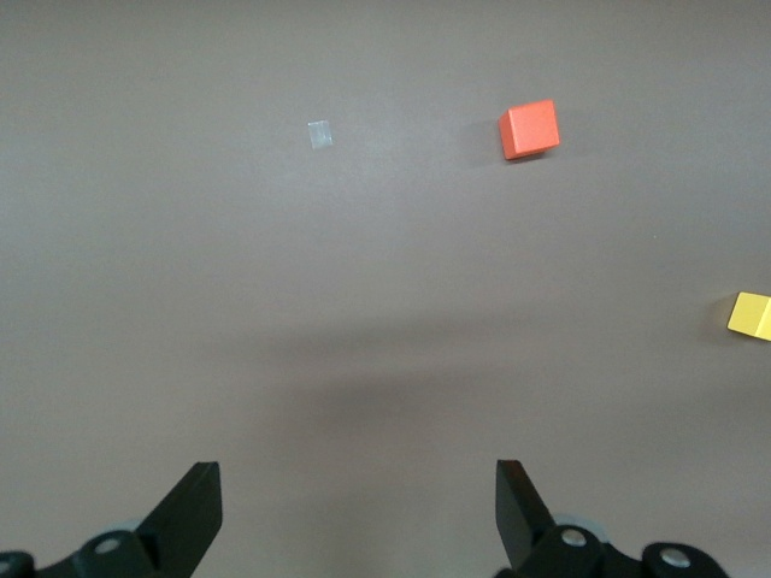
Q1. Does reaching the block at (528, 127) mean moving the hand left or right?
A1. right

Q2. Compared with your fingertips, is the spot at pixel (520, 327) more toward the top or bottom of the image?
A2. top

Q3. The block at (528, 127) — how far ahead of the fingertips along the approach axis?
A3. 358 millimeters

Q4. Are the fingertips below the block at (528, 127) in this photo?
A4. yes

